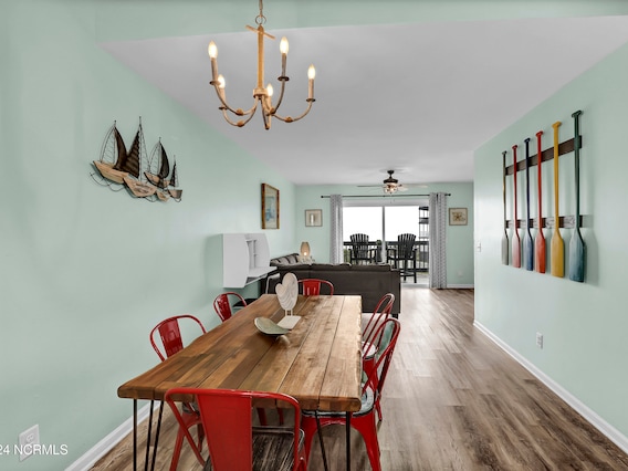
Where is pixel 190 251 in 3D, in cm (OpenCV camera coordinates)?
(-108, 14, 326)

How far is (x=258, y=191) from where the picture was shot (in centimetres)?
555

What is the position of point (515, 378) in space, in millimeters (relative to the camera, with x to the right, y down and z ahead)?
(1737, 1231, 3119)

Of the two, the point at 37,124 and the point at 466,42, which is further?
the point at 466,42

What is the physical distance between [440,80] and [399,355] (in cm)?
259

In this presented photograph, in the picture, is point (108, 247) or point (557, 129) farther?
point (557, 129)

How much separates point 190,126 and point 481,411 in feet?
10.7

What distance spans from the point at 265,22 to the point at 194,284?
7.22 feet

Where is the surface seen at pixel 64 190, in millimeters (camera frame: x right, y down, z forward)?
(-1291, -233, 1947)

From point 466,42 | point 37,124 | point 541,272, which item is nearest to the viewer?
point 37,124

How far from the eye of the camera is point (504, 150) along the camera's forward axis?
3884 millimetres

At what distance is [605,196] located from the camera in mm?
2304

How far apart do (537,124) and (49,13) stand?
11.6 ft

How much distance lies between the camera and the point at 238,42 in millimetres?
2159

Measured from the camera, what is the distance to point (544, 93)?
290 cm

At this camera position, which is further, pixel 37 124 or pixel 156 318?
pixel 156 318

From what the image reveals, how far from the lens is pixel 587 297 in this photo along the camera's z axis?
98.1 inches

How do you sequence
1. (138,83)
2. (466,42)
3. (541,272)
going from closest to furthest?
(466,42) → (138,83) → (541,272)

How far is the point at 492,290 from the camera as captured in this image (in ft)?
13.9

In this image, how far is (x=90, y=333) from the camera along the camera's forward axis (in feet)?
6.92

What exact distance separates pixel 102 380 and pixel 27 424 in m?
0.48

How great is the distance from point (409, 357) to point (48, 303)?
9.98ft

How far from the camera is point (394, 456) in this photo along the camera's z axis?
2.07 metres
